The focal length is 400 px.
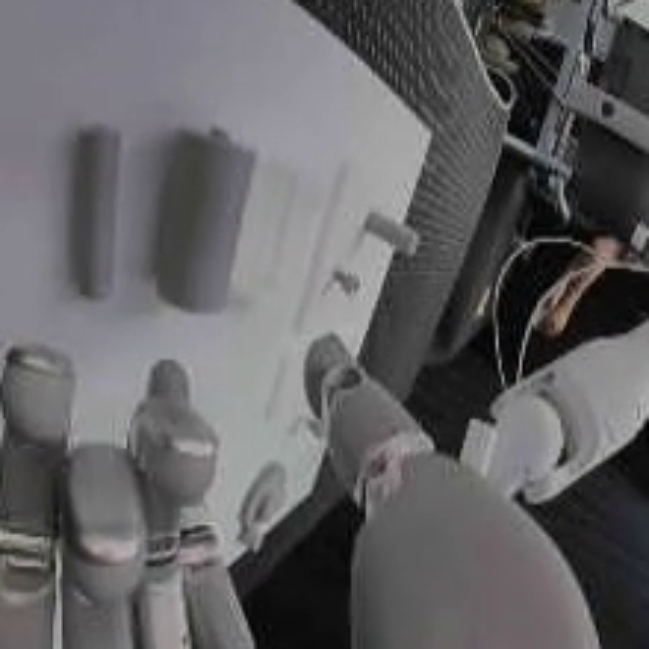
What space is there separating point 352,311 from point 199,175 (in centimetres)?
25.6

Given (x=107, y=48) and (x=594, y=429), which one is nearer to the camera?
(x=107, y=48)

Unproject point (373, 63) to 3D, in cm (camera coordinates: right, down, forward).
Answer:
(3.7, -14.9, 26.7)

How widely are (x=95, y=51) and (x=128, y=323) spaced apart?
0.311ft

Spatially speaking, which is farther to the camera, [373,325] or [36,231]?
[373,325]

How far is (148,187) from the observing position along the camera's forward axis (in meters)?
0.15

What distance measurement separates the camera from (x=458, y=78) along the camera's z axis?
416mm

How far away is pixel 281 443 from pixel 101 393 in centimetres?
22.7

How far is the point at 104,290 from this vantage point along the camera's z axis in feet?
0.45

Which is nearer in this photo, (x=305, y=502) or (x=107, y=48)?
(x=107, y=48)

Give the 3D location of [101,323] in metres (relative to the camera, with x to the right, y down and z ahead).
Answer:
(-0.095, -0.004, 0.154)

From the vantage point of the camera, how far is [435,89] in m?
0.38

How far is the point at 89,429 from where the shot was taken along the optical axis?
16.2 centimetres

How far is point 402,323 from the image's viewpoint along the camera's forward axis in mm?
582

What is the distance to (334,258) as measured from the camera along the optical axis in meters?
0.32

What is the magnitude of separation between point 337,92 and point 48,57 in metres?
0.18

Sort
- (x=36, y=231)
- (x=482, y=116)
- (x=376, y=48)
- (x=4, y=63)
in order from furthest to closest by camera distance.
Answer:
(x=482, y=116), (x=376, y=48), (x=36, y=231), (x=4, y=63)

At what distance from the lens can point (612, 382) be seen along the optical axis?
15.13 inches

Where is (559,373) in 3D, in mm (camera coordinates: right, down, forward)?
(277, 32, 428)

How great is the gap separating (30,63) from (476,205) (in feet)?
2.37

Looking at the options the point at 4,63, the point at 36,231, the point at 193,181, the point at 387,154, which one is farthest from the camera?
the point at 387,154

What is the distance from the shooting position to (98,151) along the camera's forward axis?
0.12m

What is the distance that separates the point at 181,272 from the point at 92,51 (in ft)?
0.25
